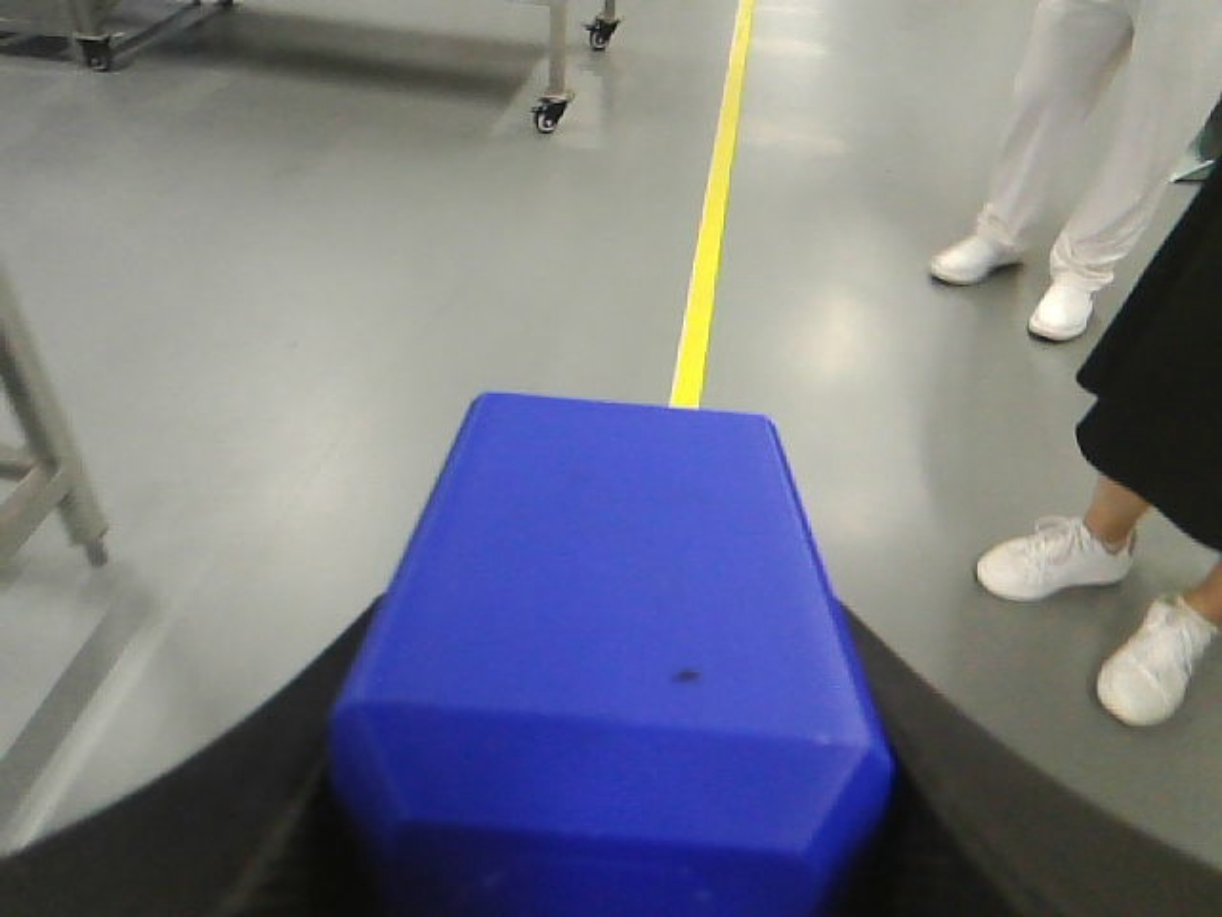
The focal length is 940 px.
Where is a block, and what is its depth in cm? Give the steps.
Position in the image: (604, 711)
Edge pixels: (361, 655), (852, 655)
Span in the image = 852 - 361 = 491 px
Real span ≈ 4.5 cm
Depth = focal length × real span / span in the image = 940 × 4.5 / 491 = 8.6 cm
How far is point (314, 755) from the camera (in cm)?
7.9
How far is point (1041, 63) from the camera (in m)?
1.872
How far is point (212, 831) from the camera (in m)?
0.073
